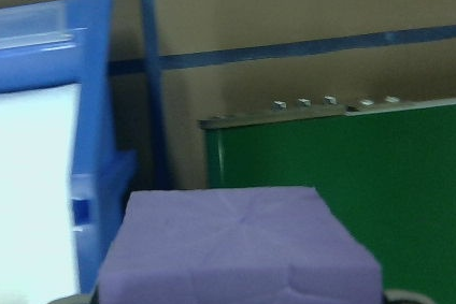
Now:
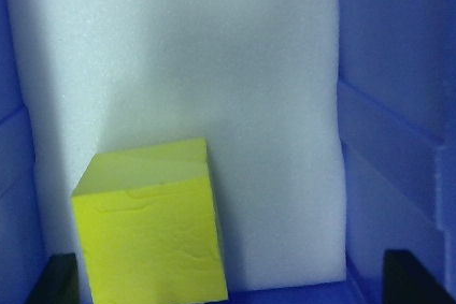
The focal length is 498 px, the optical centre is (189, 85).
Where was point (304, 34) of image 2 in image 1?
hidden
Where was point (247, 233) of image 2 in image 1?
out of view
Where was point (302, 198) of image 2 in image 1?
out of view
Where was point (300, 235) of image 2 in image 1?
out of view
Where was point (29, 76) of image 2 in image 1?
out of view
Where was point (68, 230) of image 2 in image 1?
out of view
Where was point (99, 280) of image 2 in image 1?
out of view
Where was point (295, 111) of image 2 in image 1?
out of view
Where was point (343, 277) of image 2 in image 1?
out of view
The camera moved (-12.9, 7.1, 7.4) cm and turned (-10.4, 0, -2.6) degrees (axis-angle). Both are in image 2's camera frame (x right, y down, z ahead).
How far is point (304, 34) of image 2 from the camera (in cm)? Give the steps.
Match in image 1: hidden, so can't triangulate
Depth ≈ 26.1 cm
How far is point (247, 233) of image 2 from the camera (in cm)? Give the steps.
Match in image 1: out of view, so can't triangulate
Depth ≈ 28.2 cm
